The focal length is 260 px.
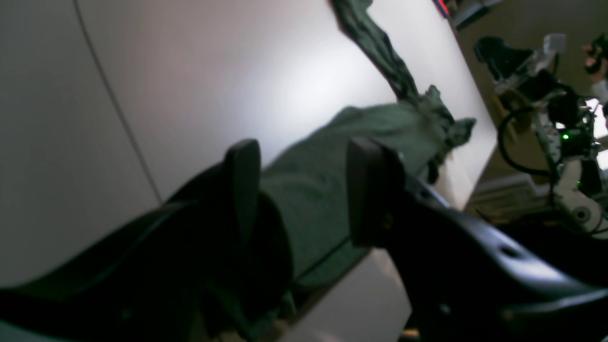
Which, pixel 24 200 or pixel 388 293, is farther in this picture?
pixel 388 293

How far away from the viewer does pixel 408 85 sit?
0.53 metres

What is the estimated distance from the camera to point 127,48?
0.627ft

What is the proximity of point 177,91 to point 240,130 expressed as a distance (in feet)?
0.19

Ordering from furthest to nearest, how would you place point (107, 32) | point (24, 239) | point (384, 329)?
point (384, 329) > point (107, 32) > point (24, 239)

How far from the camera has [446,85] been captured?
773 millimetres

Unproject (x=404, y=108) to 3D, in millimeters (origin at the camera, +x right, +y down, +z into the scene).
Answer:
(176, -122, 477)

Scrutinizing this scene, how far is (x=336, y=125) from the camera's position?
1.088ft

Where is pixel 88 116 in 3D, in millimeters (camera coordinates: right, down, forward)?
(-141, -37, 163)

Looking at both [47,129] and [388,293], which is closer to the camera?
[47,129]

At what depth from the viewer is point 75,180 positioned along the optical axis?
0.15m

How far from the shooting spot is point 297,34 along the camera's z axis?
339 millimetres

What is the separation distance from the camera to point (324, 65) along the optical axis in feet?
1.19

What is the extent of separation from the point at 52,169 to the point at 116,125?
0.04 meters

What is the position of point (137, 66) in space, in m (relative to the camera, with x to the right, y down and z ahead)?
(-0.129, -0.081, 0.192)

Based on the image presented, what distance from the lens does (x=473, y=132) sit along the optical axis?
2.637 feet

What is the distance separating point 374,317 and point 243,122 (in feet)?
0.81

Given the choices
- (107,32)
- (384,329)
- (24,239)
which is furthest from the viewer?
(384,329)

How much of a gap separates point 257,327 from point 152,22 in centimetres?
24.9

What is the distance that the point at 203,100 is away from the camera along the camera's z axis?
0.724 feet

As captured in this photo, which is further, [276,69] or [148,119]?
[276,69]

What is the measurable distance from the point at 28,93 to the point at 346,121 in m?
0.29

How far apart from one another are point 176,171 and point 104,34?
4.35 inches
